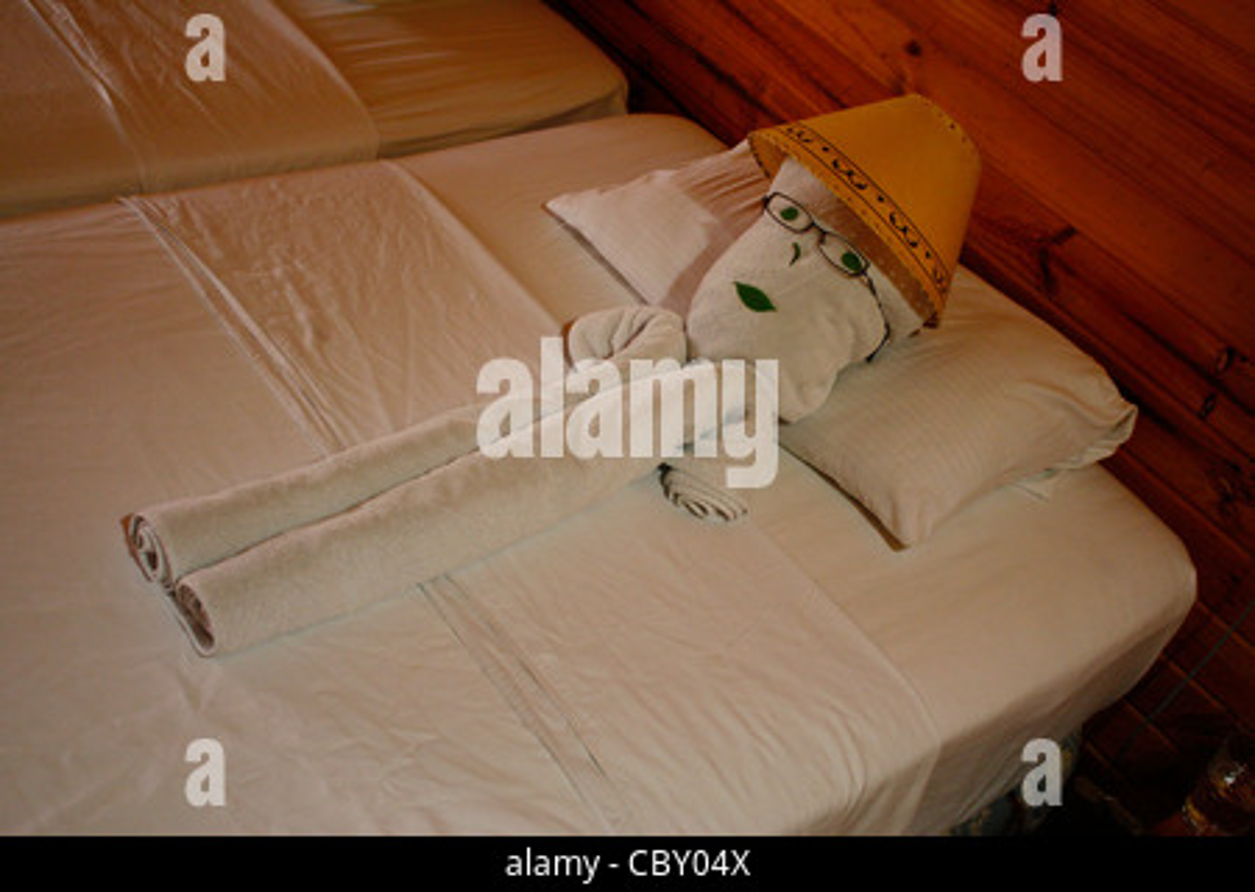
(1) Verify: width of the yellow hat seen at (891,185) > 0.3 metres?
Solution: Nope
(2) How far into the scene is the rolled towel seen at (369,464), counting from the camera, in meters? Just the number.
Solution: 1.38
